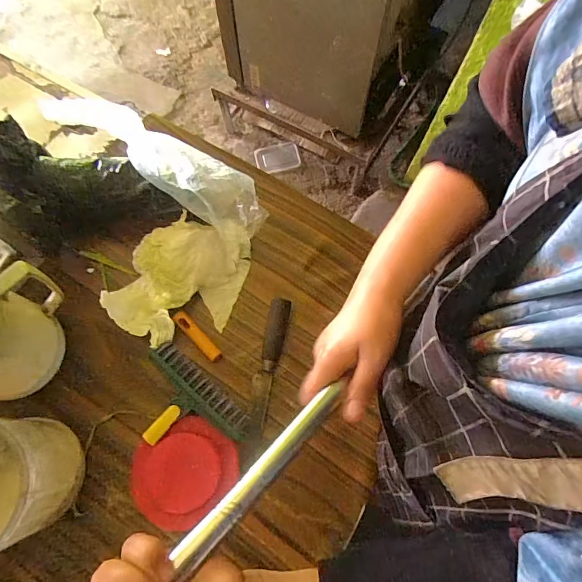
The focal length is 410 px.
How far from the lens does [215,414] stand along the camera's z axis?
22.51 inches

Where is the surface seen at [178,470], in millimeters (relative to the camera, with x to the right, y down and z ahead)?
(-148, 237, 544)

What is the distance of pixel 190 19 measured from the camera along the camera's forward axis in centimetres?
188.4

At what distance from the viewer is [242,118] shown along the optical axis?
5.588ft

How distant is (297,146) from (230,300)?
1202mm

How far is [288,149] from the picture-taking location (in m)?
1.680

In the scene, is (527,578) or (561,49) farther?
(561,49)

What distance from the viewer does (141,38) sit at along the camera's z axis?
6.089 feet

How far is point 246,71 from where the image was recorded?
1.438 metres

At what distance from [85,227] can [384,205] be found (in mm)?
1060

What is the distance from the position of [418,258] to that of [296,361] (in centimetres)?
33.2

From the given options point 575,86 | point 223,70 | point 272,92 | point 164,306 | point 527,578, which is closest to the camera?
point 575,86

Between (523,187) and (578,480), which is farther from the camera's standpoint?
(523,187)

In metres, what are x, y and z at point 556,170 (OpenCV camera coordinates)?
(0.160, -0.073, 0.249)

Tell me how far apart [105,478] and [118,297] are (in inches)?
9.94

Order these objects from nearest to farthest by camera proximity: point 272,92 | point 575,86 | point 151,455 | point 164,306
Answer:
1. point 575,86
2. point 151,455
3. point 164,306
4. point 272,92

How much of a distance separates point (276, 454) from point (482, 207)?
0.252m

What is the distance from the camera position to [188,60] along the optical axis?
1.844 m

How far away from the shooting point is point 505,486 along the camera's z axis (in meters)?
0.254

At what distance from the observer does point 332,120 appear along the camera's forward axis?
147.4 centimetres

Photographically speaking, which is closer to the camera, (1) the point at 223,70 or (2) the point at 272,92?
(2) the point at 272,92

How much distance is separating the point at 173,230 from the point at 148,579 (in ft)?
1.640

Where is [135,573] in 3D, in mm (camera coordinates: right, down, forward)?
(-82, 148, 216)
